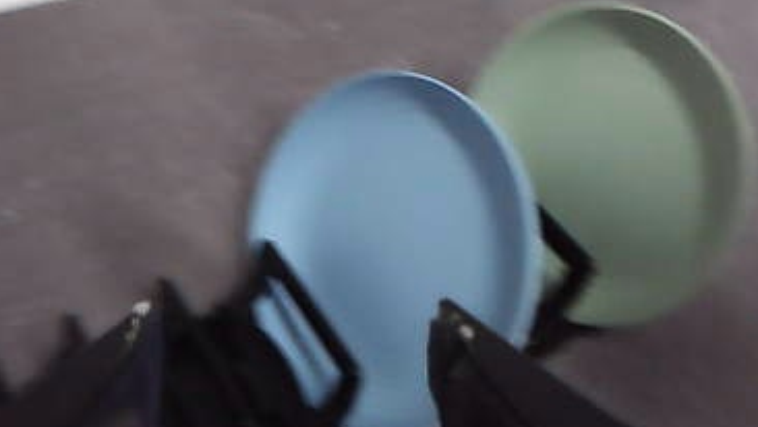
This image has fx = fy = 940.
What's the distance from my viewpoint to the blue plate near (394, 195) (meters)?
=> 0.536m
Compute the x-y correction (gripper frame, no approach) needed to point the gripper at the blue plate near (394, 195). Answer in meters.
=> 0.055m to the right, 0.143m down
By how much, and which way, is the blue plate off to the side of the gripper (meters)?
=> 0.055m to the right
